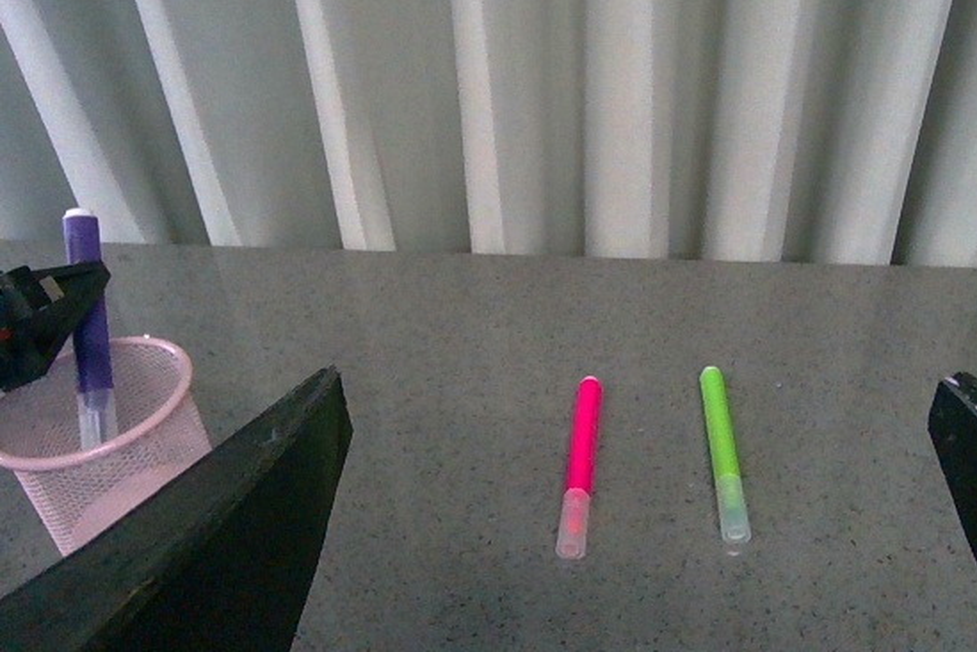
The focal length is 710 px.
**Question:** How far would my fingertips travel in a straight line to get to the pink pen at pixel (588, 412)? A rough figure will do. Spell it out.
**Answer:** Thirty-seven centimetres.

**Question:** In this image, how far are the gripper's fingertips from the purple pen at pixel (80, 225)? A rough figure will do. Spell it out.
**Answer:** Thirty-four centimetres.

